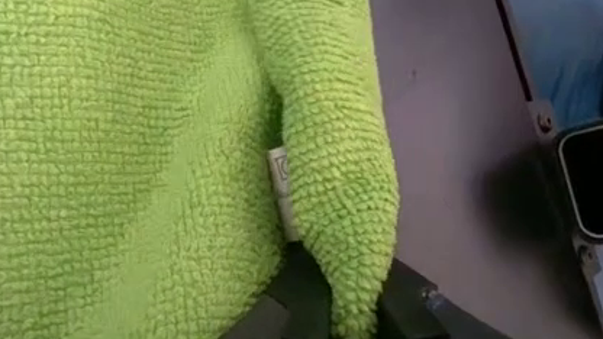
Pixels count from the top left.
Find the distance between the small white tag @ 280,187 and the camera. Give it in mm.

97

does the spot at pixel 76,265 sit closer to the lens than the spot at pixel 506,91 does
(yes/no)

yes

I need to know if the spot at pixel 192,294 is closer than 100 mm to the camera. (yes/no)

yes

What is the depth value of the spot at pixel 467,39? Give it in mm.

156

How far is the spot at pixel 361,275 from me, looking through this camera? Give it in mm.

79

